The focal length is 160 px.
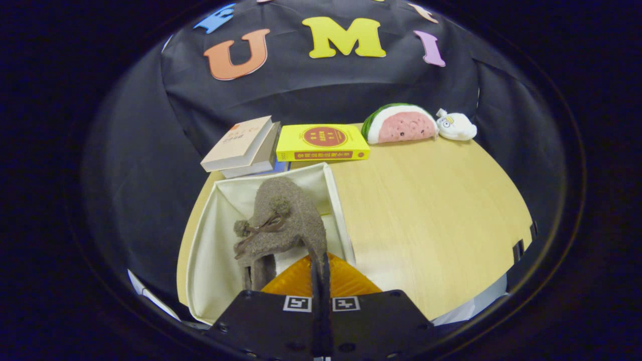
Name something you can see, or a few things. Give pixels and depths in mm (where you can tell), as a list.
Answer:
- open white storage box (208, 240): 170 mm
- watermelon-slice plush (401, 124): 453 mm
- brown fuzzy shoe (283, 220)
- small white plush (455, 126): 458 mm
- yellow book (323, 143): 455 mm

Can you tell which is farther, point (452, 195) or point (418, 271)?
point (452, 195)

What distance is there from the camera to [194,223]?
339 mm

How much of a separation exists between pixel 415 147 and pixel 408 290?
0.506 metres

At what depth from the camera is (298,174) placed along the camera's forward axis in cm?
22.2

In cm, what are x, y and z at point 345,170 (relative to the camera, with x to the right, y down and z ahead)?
(5.4, -4.1, 44.4)

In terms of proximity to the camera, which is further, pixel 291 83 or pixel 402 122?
pixel 291 83

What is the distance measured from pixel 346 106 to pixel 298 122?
0.818ft

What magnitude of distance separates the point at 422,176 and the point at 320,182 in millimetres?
325

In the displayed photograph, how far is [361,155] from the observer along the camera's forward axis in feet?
1.495

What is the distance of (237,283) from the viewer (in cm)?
18.8

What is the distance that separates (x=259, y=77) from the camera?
537mm

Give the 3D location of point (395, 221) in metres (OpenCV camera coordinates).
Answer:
(0.149, 0.092, 0.312)

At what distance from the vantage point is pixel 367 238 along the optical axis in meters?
0.290

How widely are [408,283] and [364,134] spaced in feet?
1.615

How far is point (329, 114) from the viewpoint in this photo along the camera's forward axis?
714 mm

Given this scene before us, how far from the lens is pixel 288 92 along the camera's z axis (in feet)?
2.012

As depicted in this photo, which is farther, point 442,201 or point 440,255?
point 442,201
